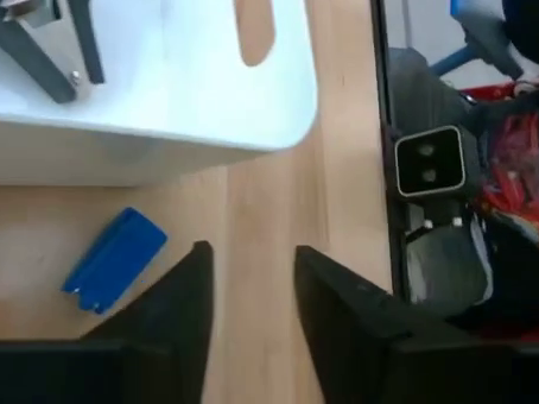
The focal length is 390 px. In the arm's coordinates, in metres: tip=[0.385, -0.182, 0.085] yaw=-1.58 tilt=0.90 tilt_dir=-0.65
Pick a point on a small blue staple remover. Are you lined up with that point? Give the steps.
Small blue staple remover: pixel (113, 259)
Where the gripper would land if lowered straight down: (118, 288)
Offset right in the picture ≈ -0.013 m
Offset up in the picture ≈ 0.009 m
Picture right, in the arm's axes = (cos(yaw), sin(yaw)) = (cos(-1.58), sin(-1.58)) = (-0.009, -1.000)
Picture up, in the arm's axes = (-sin(yaw), cos(yaw)) = (1.000, -0.009)
Move = offset right × picture right + offset up × picture up = -0.013 × (-0.009, -1.000) + 0.009 × (1.000, -0.009) = (0.009, 0.013) m
New position = tip + move = (0.385, -0.182) + (0.009, 0.013) = (0.394, -0.169) m
Length of the move = √(0.009² + 0.013²) = 0.016 m
Lined up (within 0.02 m)? 0.016 < 0.02, so yes
